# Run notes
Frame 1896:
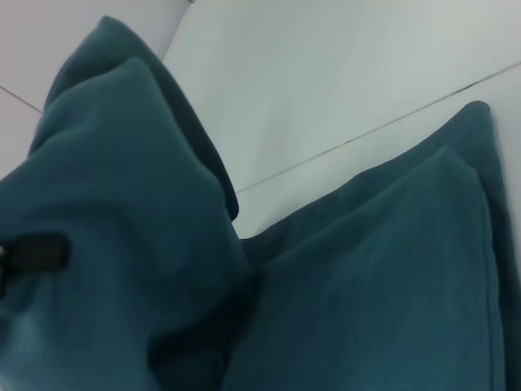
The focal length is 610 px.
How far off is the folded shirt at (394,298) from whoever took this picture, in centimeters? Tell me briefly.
That's 36.7 cm.
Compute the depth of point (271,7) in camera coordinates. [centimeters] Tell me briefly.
84.1 cm, roughly.
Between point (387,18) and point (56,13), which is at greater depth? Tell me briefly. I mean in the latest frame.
Point (56,13) is further.
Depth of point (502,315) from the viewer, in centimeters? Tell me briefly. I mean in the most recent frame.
About 30.7 cm from the camera.
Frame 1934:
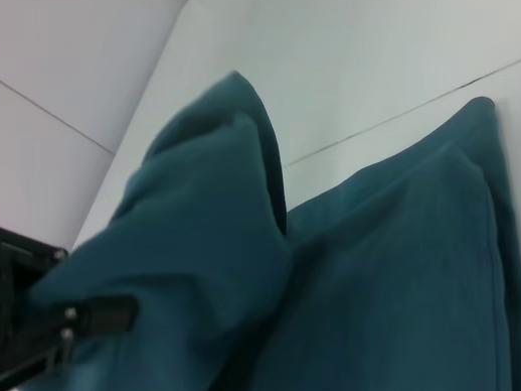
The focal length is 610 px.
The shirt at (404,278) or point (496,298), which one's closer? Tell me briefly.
Point (496,298) is nearer.
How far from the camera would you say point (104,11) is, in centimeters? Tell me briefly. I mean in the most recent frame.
About 108.2 cm.
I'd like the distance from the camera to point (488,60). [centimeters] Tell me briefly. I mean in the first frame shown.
Approximately 42.3 cm.
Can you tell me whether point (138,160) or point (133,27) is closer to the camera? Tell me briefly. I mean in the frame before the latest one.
Point (138,160), I think.
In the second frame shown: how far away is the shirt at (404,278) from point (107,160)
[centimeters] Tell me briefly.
~76.4 cm
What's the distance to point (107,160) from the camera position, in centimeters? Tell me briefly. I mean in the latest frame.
103.4 cm from the camera.
